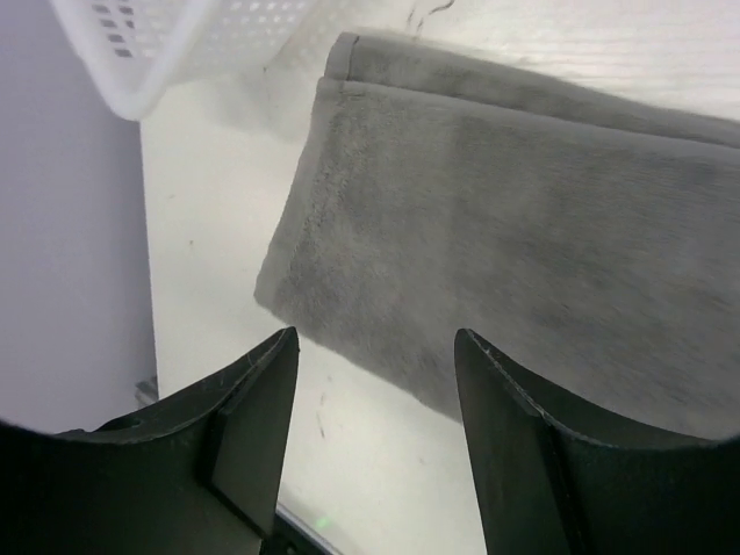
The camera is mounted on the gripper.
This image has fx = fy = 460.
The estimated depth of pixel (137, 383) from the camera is twenty-two inches.
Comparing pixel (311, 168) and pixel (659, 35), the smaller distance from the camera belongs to pixel (659, 35).
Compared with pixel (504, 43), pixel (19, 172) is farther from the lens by seven inches.
